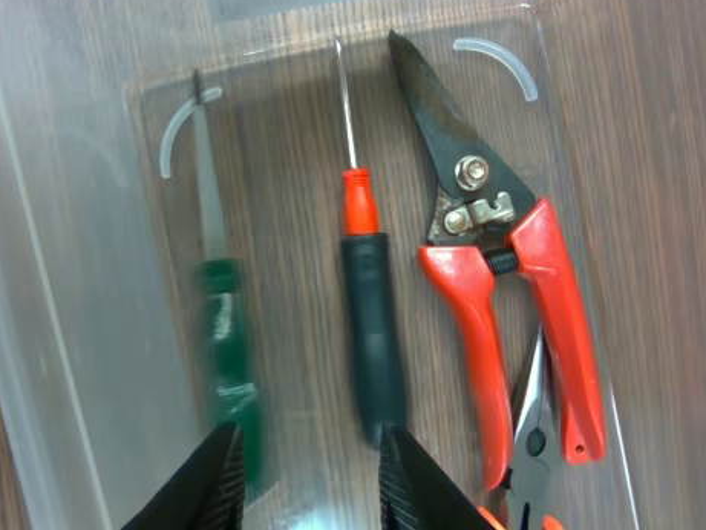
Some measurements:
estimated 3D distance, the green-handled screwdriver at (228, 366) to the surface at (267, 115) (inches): 4
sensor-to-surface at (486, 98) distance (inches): 8
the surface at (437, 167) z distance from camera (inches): 7
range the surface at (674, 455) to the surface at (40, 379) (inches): 10
